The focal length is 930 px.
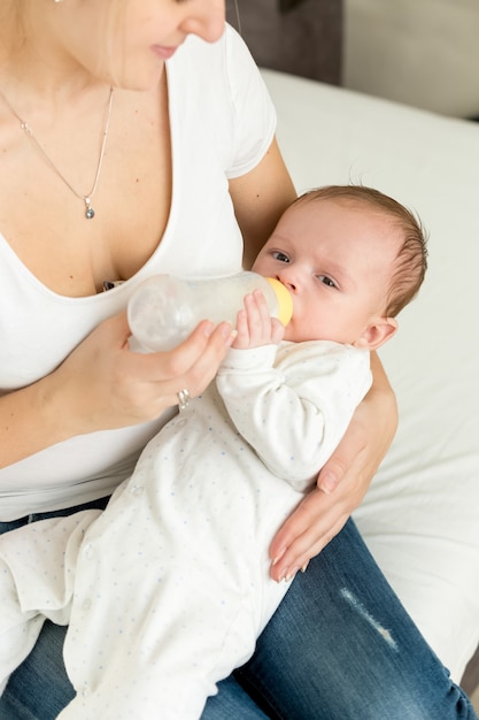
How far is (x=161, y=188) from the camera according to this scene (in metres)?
1.07

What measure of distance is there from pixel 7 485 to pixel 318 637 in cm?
42

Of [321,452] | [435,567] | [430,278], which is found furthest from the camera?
[430,278]

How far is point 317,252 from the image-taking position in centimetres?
115

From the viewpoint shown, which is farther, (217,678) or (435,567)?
(435,567)

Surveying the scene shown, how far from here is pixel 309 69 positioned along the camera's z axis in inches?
98.6

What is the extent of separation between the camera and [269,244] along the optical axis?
1.19 m

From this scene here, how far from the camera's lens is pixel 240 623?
3.38ft

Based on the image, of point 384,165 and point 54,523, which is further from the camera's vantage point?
point 384,165

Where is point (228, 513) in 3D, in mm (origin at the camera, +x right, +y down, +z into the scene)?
(-13, 171, 1034)

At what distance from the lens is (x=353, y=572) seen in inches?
46.3

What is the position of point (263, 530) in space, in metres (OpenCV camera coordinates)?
(0.03, 0.19, 1.06)

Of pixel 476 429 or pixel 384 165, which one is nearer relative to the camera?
pixel 476 429

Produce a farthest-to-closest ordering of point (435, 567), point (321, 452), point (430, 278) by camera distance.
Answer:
1. point (430, 278)
2. point (435, 567)
3. point (321, 452)

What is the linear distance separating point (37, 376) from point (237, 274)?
9.9 inches

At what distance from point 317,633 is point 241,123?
0.64 meters

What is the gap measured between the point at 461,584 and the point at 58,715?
1.93 ft

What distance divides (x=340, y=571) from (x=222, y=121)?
0.58 meters

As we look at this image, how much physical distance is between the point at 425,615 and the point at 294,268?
0.51 metres

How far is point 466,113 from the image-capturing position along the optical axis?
8.15ft

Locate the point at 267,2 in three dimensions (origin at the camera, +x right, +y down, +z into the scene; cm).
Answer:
(7, -90, 233)

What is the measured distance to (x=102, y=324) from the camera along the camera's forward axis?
978 millimetres

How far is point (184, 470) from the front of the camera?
3.51 ft
